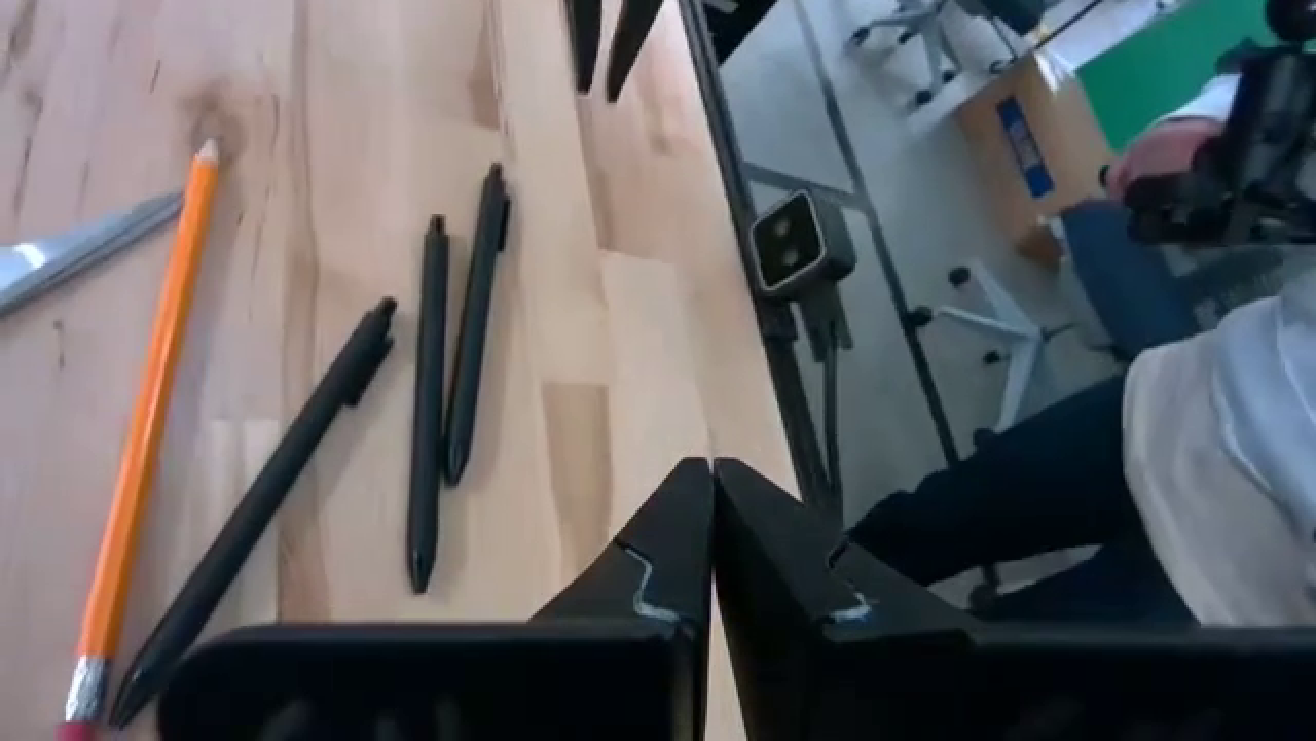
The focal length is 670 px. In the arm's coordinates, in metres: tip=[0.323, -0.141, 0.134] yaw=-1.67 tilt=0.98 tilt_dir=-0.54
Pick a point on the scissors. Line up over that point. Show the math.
Scissors: pixel (44, 260)
Spot straight below the gripper: (454, 620)
Error right in the picture ≈ -0.136 m
Error up in the picture ≈ 0.087 m
Picture right, in the arm's axes = (cos(yaw), sin(yaw)) = (cos(-1.67), sin(-1.67)) = (-0.099, -0.995)
Picture up, in the arm's axes = (-sin(yaw), cos(yaw)) = (0.995, -0.099)
Move = error right × picture right + error up × picture up = -0.136 × (-0.099, -0.995) + 0.087 × (0.995, -0.099) = (0.100, 0.127) m
Goal = tip + move = (0.323, -0.141) + (0.100, 0.127) = (0.423, -0.014) m
Distance to move = √(0.100² + 0.127²) = 0.162 m
Already lined up (within 0.02 m)? 0.162 ≥ 0.02, so no
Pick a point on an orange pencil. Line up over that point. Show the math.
Orange pencil: pixel (103, 616)
Spot straight below the gripper: (454, 620)
Error right in the picture ≈ -0.092 m
Error up in the picture ≈ -0.007 m
Picture right, in the arm's axes = (cos(yaw), sin(yaw)) = (cos(-1.67), sin(-1.67)) = (-0.099, -0.995)
Picture up, in the arm's axes = (-sin(yaw), cos(yaw)) = (0.995, -0.099)
Move = error right × picture right + error up × picture up = -0.092 × (-0.099, -0.995) + (-0.007) × (0.995, -0.099) = (0.002, 0.092) m
Goal = tip + move = (0.323, -0.141) + (0.002, 0.092) = (0.325, -0.049) m
Distance to move = √(0.002² + 0.092²) = 0.092 m
Already lined up (within 0.02 m)? 0.092 ≥ 0.02, so no
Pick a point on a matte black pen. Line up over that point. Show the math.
Matte black pen: pixel (496, 204)
Spot straight below the gripper: (454, 620)
Error right in the picture ≈ -0.011 m, ignoring height (the point only appears right of the landing spot because of the viewpoint)
Error up in the picture ≈ 0.167 m
Picture right, in the arm's axes = (cos(yaw), sin(yaw)) = (cos(-1.67), sin(-1.67)) = (-0.099, -0.995)
Picture up, in the arm's axes = (-sin(yaw), cos(yaw)) = (0.995, -0.099)
Move = error right × picture right + error up × picture up = -0.011 × (-0.099, -0.995) + 0.167 × (0.995, -0.099) = (0.167, -0.006) m
Goal = tip + move = (0.323, -0.141) + (0.167, -0.006) = (0.490, -0.147) m
Distance to move = √(0.167² + (-0.006)²) = 0.167 m
Already lined up (within 0.02 m)? 0.167 ≥ 0.02, so no
